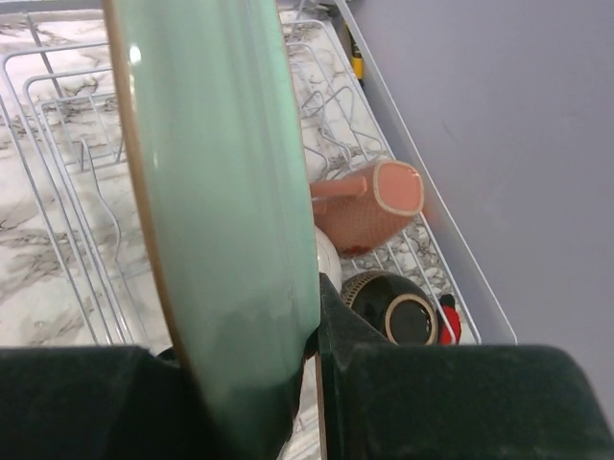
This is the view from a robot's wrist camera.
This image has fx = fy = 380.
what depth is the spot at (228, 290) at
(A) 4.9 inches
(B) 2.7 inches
B
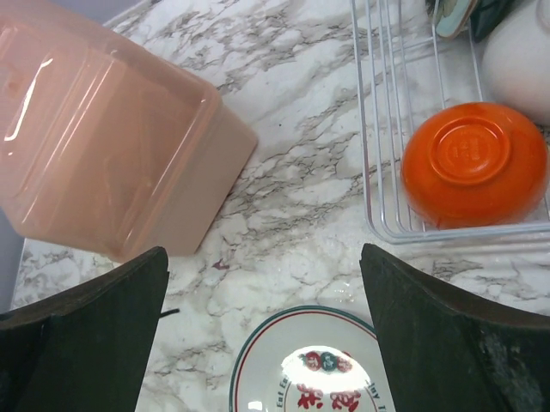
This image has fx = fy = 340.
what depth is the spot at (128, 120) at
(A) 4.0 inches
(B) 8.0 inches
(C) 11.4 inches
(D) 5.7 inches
C
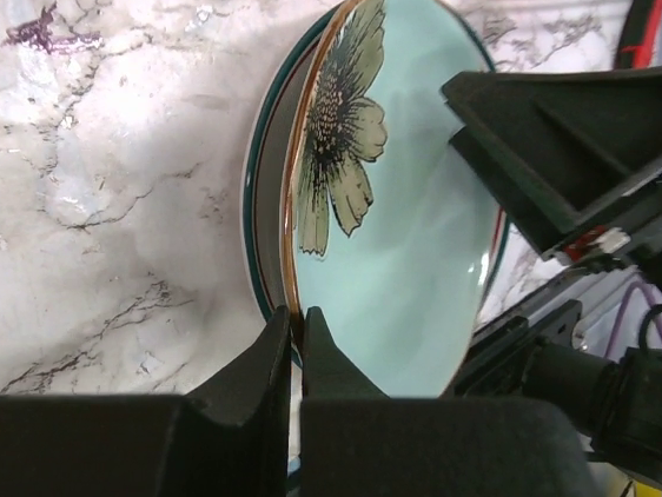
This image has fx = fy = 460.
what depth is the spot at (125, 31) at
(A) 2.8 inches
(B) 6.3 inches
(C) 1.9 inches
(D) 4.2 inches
B
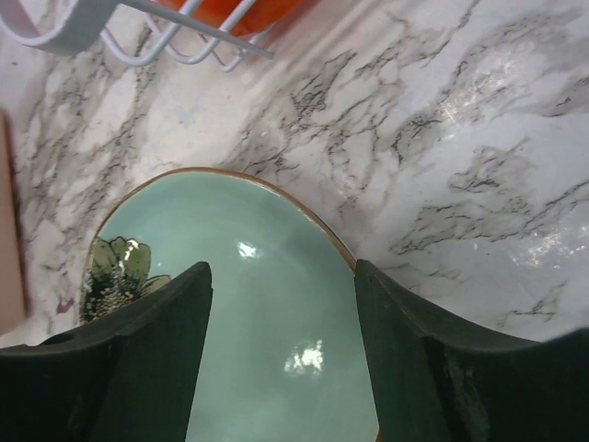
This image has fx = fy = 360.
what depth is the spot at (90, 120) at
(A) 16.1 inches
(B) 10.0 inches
B
